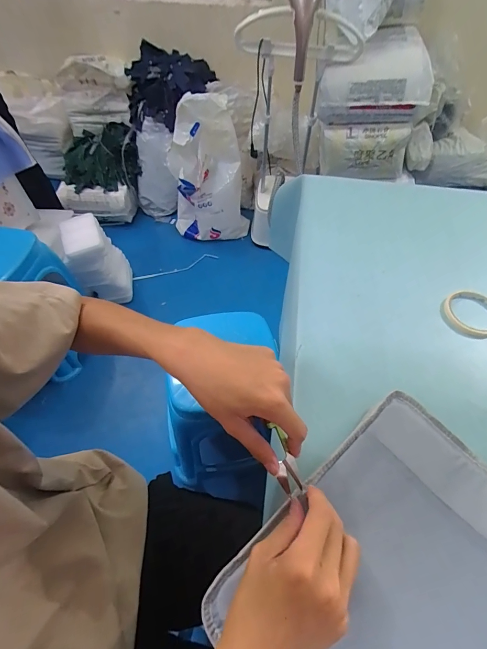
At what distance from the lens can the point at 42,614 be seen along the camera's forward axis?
369 mm

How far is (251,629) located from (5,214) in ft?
4.871

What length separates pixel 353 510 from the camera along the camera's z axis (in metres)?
0.345

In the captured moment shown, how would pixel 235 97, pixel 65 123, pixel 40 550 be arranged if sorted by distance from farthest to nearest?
pixel 65 123
pixel 235 97
pixel 40 550

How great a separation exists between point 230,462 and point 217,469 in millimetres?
42

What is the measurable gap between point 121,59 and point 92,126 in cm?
35.4

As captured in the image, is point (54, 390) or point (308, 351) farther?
point (54, 390)

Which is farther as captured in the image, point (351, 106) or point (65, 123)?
point (65, 123)

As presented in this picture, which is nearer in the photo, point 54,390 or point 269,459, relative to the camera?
point 269,459

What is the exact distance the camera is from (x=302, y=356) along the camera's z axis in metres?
0.485

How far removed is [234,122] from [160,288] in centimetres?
89.5

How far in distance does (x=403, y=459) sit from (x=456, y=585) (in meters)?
0.112

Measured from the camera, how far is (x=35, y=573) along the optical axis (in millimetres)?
378

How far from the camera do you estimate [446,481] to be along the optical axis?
35.5 cm

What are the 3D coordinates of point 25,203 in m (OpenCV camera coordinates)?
(-0.861, -0.477, 1.307)

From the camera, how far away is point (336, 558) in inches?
10.13

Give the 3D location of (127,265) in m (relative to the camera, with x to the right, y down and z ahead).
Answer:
(-0.536, -0.272, 1.529)

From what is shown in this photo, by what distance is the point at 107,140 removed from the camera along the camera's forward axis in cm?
178.3

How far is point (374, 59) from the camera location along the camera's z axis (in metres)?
1.255

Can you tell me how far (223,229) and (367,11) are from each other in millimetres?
966

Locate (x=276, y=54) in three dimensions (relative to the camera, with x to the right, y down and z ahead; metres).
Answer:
(0.118, -0.974, 1.192)

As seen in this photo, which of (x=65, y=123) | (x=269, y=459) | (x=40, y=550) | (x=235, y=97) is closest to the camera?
(x=269, y=459)

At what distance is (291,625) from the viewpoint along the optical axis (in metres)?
0.239
